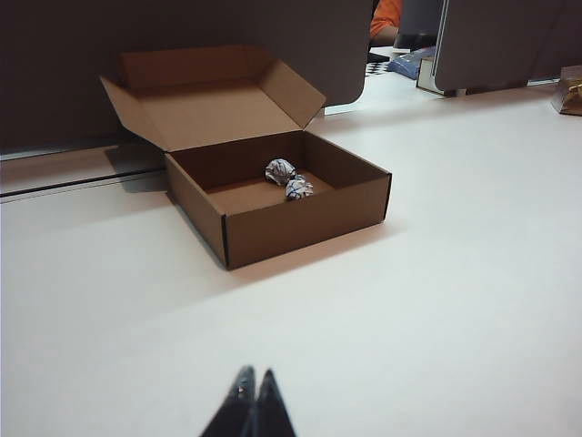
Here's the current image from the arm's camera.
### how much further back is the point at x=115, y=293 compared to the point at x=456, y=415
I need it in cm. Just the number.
9.9

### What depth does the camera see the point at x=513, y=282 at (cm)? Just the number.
39.5

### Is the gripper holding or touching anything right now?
No, it looks empty.

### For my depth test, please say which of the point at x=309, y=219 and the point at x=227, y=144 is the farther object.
point at x=227, y=144

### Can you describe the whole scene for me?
A brown cardboard box with its lid open stands on a white tabletop, holding two crumpled, whitish balls with dark markings. Dark panels stand behind it, and a bit of someone in orange is visible in the background along with a few other items. The dark tips of a gripper point in from the bottom of the view.

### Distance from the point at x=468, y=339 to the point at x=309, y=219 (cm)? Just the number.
18.3

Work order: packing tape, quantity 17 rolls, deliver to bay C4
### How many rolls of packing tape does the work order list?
17 rolls

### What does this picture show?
An open brown cardboard box with two crumpled balls inside sits on a white table, with the tips of a dark gripper at the bottom edge.

